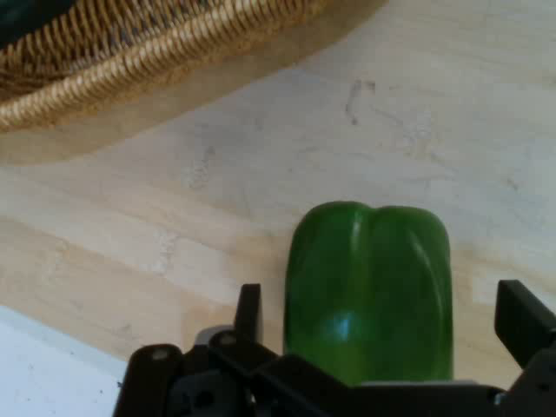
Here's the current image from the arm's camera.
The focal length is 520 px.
The camera is separated from the green bell pepper at [369, 290] by 17.9 centimetres.
The surface at [289, 181] appears at a camera distance of 25.2 centimetres.
The surface at [114, 276] and the green bell pepper at [369, 290] are 14.2 centimetres apart.
The Euclidean distance from the surface at [135, 282] to the surface at [33, 209] measures 7.0 centimetres.
